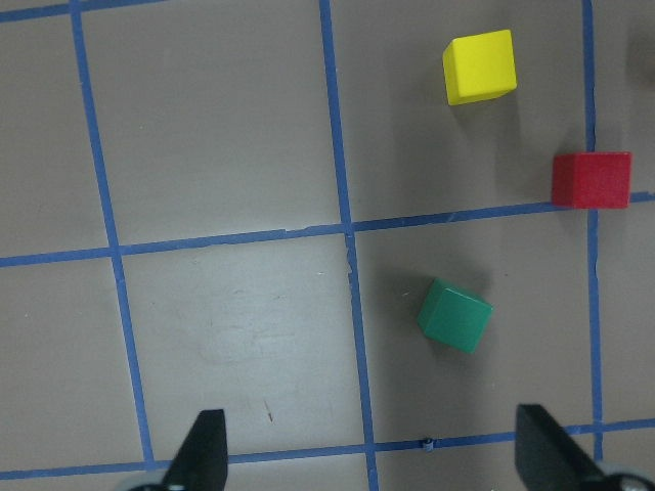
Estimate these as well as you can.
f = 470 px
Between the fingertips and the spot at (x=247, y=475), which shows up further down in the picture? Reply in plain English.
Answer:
The spot at (x=247, y=475) is further down in the picture.
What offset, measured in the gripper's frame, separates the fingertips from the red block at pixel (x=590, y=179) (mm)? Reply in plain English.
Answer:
To land the fingertips on the red block at pixel (x=590, y=179), translate the gripper 212 mm right, 87 mm up and 267 mm forward.
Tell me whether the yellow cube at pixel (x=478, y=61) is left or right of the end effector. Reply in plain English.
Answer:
To grasp the yellow cube at pixel (x=478, y=61), the jaws have to slide right.
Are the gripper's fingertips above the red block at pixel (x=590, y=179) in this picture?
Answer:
No.
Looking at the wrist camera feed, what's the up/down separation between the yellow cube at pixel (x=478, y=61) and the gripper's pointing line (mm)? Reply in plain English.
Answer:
The vertical component of the yellow cube at pixel (x=478, y=61)'s offset from the gripper axis, in the wrist image, is 186 mm up.
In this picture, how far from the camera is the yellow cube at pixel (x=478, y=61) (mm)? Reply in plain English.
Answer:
The range from the camera to the yellow cube at pixel (x=478, y=61) is 403 mm.
